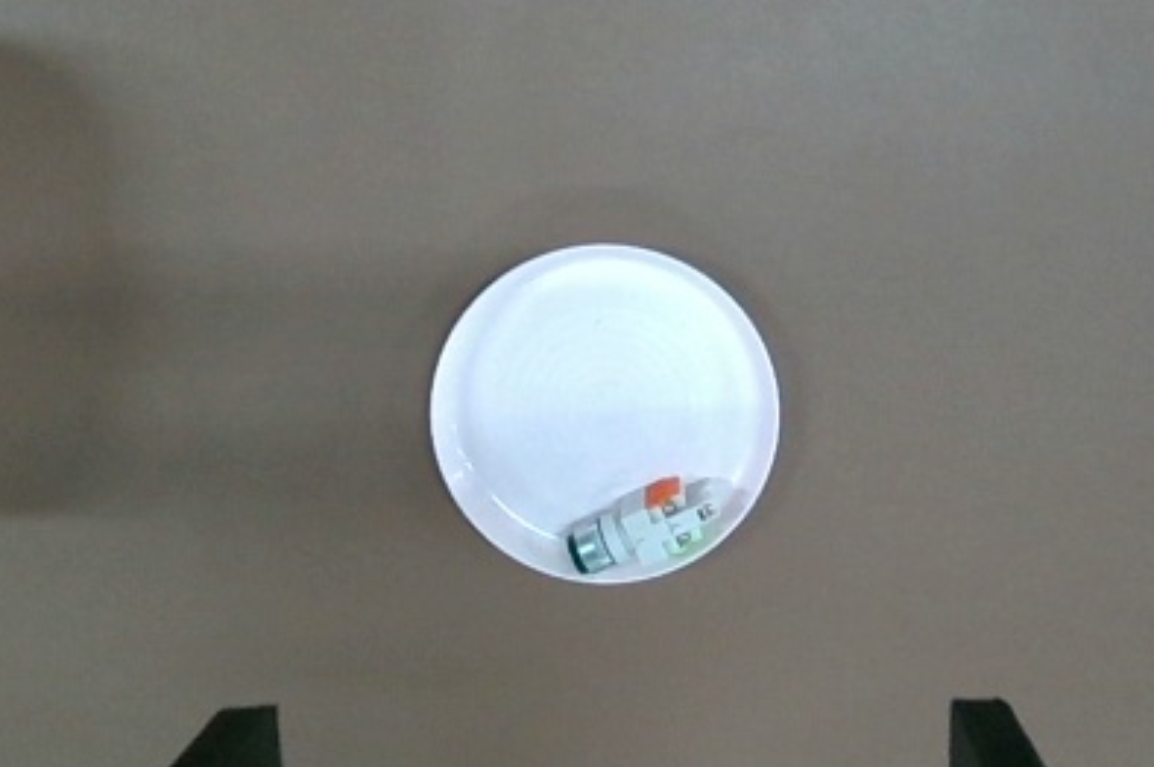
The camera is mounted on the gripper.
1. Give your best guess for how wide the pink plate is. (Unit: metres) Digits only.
0.183
